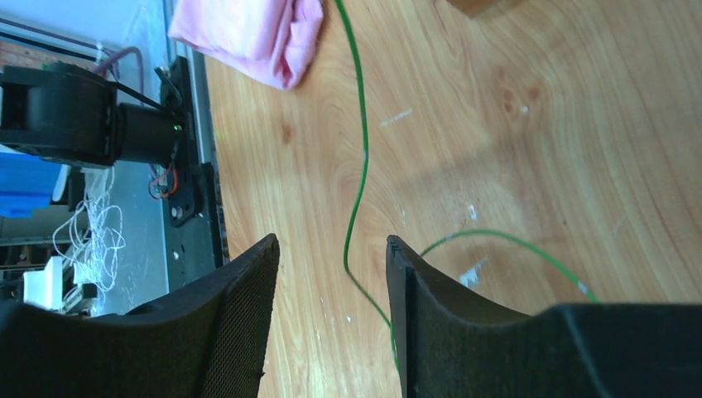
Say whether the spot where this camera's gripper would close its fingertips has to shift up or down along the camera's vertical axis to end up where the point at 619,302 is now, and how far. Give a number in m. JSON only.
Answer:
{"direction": "down", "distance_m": 0.018}

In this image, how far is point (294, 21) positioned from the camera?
0.255m

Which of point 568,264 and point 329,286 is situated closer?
point 568,264

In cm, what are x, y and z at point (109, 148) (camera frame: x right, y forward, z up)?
(-23.7, 35.1, 4.8)

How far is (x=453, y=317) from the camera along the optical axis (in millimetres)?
63

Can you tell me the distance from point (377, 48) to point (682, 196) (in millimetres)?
161

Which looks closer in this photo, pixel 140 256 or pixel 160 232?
pixel 160 232

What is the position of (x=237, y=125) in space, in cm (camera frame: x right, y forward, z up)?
(-10.3, 33.2, 6.6)

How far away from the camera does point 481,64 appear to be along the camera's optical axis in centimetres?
16.7

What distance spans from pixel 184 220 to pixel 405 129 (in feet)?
0.956

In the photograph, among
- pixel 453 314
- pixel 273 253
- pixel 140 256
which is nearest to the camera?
pixel 453 314

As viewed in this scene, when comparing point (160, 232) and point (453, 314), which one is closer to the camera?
point (453, 314)

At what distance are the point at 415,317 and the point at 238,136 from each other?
11.25 inches

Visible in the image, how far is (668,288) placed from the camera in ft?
0.386

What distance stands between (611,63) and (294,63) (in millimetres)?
188

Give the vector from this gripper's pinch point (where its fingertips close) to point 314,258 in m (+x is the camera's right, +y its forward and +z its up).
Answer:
(-0.017, 0.096, -0.023)

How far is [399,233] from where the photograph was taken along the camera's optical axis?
0.643 feet

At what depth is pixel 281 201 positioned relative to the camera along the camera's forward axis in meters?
0.276

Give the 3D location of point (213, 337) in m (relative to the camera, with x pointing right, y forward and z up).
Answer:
(-0.028, 0.073, -0.029)

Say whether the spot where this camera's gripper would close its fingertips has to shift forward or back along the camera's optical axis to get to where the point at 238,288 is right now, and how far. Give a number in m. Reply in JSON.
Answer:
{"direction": "back", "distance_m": 0.059}

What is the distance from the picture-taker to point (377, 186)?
0.209 meters

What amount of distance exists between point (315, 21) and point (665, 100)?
0.652ft

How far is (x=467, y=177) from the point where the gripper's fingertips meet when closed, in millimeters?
72

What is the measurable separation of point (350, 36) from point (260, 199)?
0.480 feet

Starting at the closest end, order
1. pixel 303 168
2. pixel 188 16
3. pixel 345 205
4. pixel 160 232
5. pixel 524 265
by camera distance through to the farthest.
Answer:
1. pixel 524 265
2. pixel 345 205
3. pixel 303 168
4. pixel 188 16
5. pixel 160 232

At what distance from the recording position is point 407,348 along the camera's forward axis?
9.4 centimetres

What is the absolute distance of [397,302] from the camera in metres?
0.111
